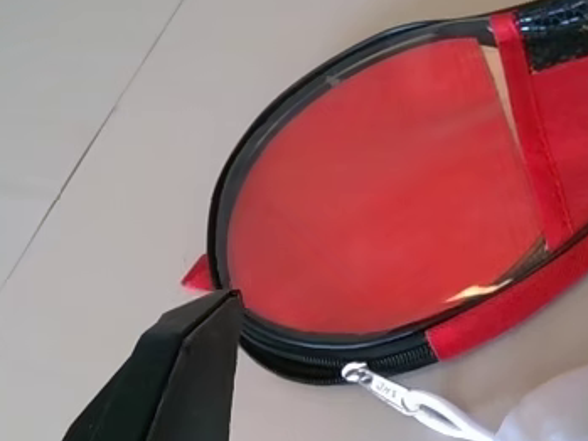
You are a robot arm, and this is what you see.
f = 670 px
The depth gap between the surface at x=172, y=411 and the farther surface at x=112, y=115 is 15.3 inches.
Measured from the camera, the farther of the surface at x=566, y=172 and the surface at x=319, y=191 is the surface at x=319, y=191.
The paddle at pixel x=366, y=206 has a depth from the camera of 11.8 inches.
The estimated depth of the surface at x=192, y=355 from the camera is 4.0 inches.
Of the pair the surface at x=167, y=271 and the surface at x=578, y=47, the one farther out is the surface at x=167, y=271.
